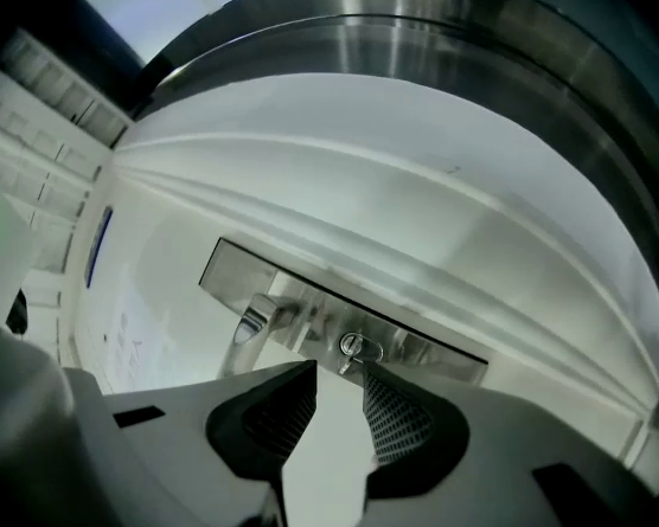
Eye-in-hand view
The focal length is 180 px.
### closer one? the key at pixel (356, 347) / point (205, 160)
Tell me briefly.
The key at pixel (356, 347), it seems.

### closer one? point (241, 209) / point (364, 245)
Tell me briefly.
Point (364, 245), it seems.

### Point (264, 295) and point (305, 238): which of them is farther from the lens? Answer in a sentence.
Point (305, 238) is the farther one.

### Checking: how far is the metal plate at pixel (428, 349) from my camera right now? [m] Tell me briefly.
Depth: 0.133 m.

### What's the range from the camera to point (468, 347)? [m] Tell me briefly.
Looks like 0.129 m.

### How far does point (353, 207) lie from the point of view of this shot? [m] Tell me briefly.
0.140 m or so.

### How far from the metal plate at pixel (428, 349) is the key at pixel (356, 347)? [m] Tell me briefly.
Roughly 0.065 m in a straight line.

